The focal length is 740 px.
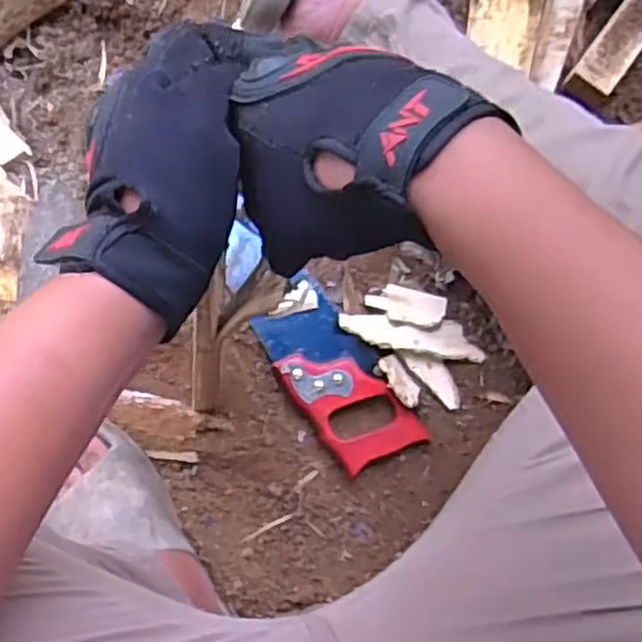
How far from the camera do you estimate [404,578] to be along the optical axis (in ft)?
1.443

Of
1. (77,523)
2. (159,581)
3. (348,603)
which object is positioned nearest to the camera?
(348,603)

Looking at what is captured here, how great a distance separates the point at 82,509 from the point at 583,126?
529 mm

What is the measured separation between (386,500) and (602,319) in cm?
47.5

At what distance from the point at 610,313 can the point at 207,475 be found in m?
0.496

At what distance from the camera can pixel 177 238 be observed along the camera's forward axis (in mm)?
312

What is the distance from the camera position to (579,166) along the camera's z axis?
1.995 feet

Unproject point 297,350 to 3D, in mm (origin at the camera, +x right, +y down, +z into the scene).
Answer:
(-23, 30, 720)

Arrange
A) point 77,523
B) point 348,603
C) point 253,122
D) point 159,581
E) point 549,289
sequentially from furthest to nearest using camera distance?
point 77,523
point 159,581
point 348,603
point 253,122
point 549,289

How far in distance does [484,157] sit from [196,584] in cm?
46.1

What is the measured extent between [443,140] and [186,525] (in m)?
0.505

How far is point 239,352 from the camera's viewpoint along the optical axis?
2.364ft

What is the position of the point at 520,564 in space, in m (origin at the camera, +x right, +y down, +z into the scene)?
(0.117, 0.143, 0.433)

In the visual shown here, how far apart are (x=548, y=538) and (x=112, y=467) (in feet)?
1.266

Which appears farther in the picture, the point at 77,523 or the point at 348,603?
the point at 77,523

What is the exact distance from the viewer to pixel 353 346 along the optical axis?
0.723 meters

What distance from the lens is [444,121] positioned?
0.274 meters

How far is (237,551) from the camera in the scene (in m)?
0.671

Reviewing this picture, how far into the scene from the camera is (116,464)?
65.0 cm

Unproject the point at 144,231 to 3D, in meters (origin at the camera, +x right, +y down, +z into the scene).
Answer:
(-0.073, -0.037, 0.306)

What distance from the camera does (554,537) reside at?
0.430 m

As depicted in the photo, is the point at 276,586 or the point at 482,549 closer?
the point at 482,549

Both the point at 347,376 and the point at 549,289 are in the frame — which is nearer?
the point at 549,289
